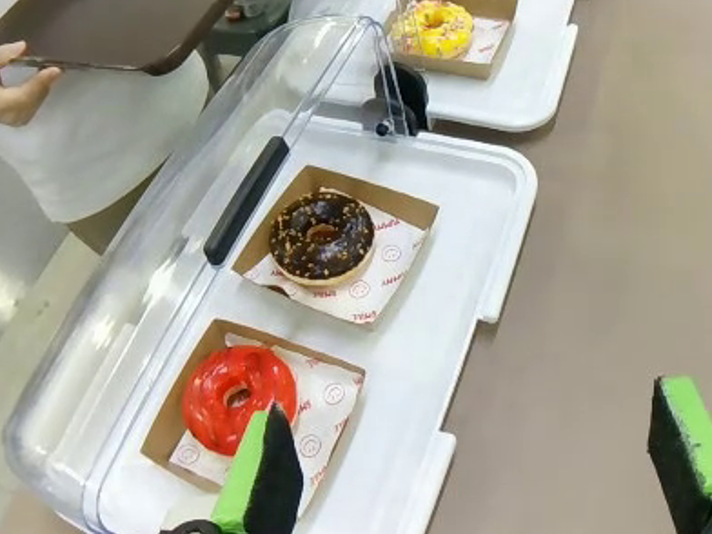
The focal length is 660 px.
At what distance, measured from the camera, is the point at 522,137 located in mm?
639

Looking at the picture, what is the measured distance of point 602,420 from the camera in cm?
47.3

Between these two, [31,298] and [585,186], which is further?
[31,298]

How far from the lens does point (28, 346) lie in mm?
1657

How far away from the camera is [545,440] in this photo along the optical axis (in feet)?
1.556

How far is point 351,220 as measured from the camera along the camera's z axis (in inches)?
22.80

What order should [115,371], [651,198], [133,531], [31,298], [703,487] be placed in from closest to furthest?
[703,487]
[115,371]
[133,531]
[651,198]
[31,298]

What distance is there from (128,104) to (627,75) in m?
0.585

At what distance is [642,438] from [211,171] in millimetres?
369

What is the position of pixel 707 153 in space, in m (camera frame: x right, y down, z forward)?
(0.352, -0.110, 0.589)

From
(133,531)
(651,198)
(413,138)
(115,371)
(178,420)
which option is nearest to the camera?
(115,371)

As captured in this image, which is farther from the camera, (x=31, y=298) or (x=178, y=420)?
(x=31, y=298)

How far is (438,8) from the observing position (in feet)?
2.364

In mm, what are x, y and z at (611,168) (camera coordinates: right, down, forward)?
(247, -94, 600)

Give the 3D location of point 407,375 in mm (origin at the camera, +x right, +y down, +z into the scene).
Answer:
(40, 86, 515)

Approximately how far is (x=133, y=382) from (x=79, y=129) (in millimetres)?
466

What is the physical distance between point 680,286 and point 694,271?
0.84 inches

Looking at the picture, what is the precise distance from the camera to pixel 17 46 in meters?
0.507

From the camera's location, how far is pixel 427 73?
687 mm

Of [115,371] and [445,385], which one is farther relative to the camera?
[445,385]

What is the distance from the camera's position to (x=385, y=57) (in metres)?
0.581

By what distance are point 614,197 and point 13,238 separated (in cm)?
191.4

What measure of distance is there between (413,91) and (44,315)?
146.3cm
